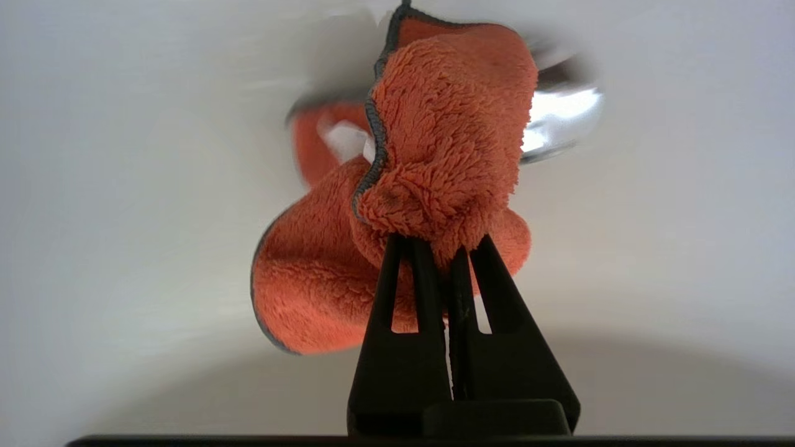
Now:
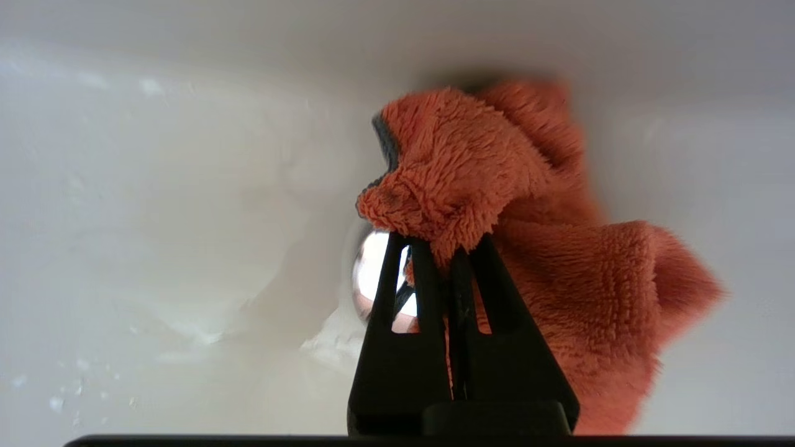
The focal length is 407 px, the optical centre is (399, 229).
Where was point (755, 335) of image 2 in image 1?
[720, 135]
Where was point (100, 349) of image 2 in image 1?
[230, 196]
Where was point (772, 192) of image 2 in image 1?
[734, 26]
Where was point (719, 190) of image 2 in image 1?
[700, 28]
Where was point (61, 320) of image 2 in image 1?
[197, 173]
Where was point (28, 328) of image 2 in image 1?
[171, 180]
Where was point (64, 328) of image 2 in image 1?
[200, 180]
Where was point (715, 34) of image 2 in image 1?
out of view
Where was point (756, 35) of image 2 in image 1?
out of view
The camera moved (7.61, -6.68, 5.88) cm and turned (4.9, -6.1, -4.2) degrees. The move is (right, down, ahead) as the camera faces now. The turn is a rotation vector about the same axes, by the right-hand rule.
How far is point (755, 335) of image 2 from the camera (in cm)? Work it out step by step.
In image 1: (720, 135)
Lens distortion: small
With the camera's turn undone = (720, 135) rotated by (-4.9, 6.1, 4.2) degrees = (797, 191)
Disparity in y = 191 - 335 = -144 px
Pixels from centre = 191 - 229 = -38 px
Depth = (focal length * move down - pixels from centre * move ahead) / disparity = (407 * (-6.68) - (-38) * 5.88) / (-144) = (-2718.76 - (-223.44)) / (-144) = -2495.32 / (-144) = 17.3 cm
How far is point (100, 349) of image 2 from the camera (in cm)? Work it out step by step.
In image 1: (230, 196)
Lens distortion: small
With the camera's turn undone = (230, 196) rotated by (-4.9, 6.1, 4.2) degrees = (281, 221)
Disparity in x = 281 - 100 = 181 px
Pixels from centre = 281 - 399 = -118 px
Depth = (focal length * move right - pixels from centre * move ahead) / disparity = (407 * 7.61 - (-118) * 5.88) / 181 = (3097.27 - (-693.84)) / 181 = 3791.11 / 181 = 20.9 cm
